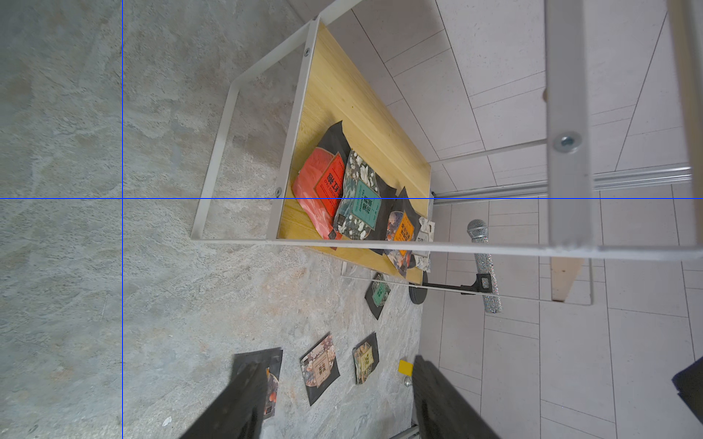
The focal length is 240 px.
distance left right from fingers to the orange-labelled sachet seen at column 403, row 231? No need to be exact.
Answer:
Roughly 3 in right.
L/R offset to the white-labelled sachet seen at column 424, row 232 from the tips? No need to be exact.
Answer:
5 in right or so.
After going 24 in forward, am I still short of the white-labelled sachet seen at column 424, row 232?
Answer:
no
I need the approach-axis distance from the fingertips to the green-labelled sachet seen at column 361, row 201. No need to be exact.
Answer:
7 in more.
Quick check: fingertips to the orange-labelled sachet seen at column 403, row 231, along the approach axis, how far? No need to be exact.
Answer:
The orange-labelled sachet seen at column 403, row 231 is 9 in ahead.
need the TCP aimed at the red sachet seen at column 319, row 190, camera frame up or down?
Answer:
Needs to go up.
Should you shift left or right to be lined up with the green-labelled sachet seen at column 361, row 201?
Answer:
Right.
